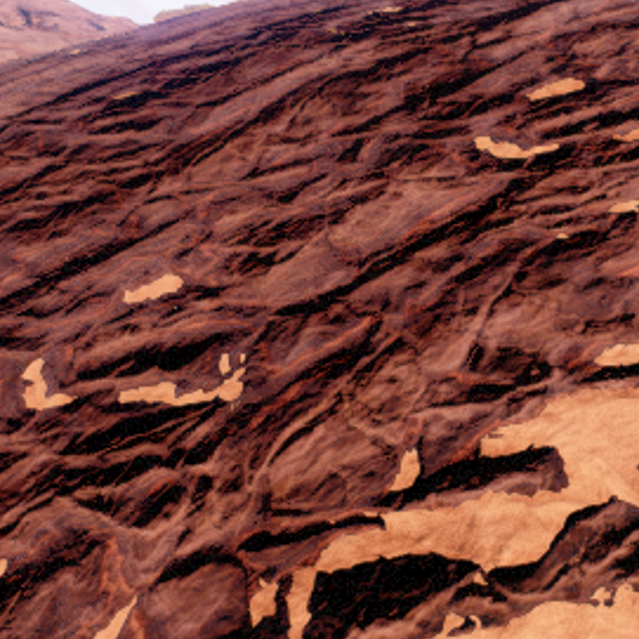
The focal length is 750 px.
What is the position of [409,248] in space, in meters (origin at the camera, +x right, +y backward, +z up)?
(0.48, -4.03, 0.40)

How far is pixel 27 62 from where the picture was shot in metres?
11.3

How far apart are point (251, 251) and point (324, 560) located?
8.55 ft

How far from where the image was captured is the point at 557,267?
3.28 m

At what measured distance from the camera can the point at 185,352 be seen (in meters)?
4.09

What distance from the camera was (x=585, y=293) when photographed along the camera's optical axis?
3.02m

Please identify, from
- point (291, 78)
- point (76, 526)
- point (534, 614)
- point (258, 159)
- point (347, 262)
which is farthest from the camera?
point (291, 78)

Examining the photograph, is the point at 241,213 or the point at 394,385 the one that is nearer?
the point at 394,385

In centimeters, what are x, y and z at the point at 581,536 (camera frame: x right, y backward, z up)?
(69, -207, -54)

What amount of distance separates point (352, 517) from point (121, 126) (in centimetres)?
585

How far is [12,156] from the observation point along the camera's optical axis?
25.3 ft

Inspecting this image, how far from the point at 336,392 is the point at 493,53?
12.7 ft

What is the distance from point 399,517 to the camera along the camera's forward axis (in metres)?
2.47

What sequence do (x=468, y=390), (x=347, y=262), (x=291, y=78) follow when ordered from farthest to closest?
1. (x=291, y=78)
2. (x=347, y=262)
3. (x=468, y=390)

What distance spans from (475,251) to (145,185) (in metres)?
3.42

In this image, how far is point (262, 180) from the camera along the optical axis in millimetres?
5548

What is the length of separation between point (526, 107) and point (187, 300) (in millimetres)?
2575

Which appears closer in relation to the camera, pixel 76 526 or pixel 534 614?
pixel 534 614

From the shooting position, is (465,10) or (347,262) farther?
(465,10)

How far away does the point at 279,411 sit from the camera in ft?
10.8

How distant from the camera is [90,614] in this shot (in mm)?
2858

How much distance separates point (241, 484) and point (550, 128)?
292cm

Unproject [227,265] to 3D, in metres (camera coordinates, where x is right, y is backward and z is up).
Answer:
(-0.55, -4.74, 0.37)
